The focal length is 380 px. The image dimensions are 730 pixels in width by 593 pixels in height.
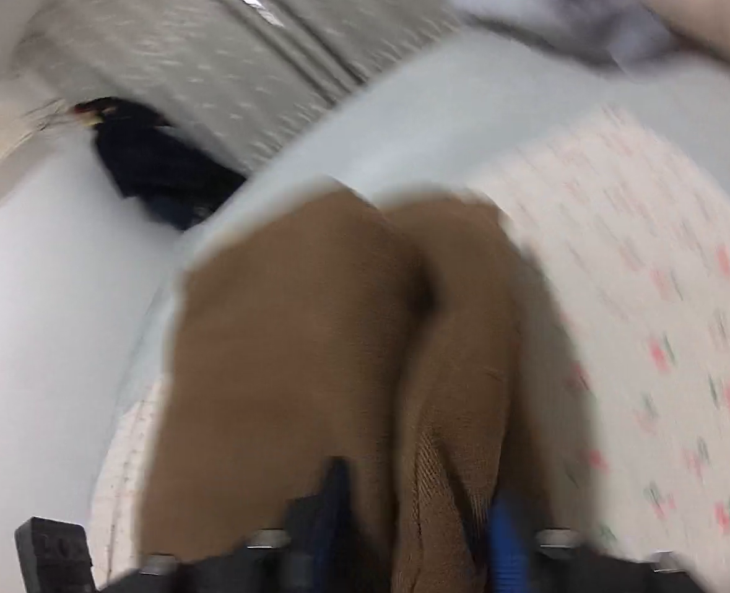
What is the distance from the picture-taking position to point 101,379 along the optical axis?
161.1 centimetres

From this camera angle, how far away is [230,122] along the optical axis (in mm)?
2269

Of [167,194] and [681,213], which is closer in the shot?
[681,213]

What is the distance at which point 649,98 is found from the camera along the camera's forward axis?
27.8cm

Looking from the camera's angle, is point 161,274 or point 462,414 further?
point 161,274

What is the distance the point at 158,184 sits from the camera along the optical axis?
2.205 m

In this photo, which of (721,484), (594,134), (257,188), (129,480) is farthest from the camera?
(257,188)

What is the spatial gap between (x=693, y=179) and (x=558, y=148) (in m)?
0.142

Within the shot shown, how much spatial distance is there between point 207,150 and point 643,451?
281.1 cm

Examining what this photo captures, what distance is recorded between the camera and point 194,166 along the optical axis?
231.9 centimetres

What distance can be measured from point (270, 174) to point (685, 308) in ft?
4.025

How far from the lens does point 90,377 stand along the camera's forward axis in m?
1.560

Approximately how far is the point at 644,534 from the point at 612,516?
0.052 feet

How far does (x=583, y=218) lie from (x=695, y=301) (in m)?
0.109

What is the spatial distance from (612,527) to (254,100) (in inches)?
103.00

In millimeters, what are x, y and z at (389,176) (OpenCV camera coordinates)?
(30, -167, 515)

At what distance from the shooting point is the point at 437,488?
103 mm

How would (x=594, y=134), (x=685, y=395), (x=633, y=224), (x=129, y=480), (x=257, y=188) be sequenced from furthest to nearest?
(x=257, y=188)
(x=129, y=480)
(x=594, y=134)
(x=633, y=224)
(x=685, y=395)

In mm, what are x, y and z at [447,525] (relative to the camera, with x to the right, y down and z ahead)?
(23, 66, 96)

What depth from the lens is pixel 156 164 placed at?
85.11 inches

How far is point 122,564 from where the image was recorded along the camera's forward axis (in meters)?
0.450

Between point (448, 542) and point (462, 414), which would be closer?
point (448, 542)

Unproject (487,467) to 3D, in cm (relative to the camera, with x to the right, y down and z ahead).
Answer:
(3.8, 5.3, 10.8)
